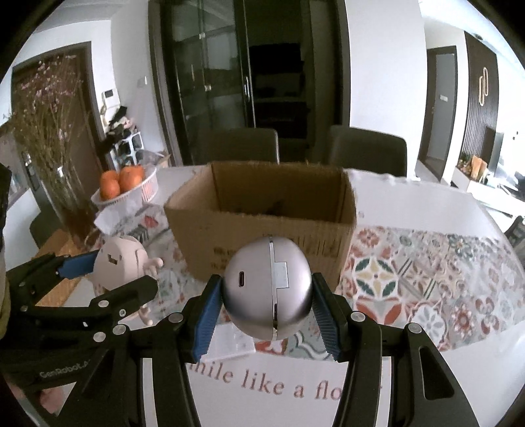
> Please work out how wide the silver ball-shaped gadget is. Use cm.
approx. 4.8 cm
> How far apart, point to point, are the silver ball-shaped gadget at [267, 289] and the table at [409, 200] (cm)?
approx. 57.2 cm
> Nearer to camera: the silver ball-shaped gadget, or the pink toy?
the silver ball-shaped gadget
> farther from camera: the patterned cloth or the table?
the table
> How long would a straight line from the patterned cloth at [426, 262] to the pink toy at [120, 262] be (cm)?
approx. 47.0 cm
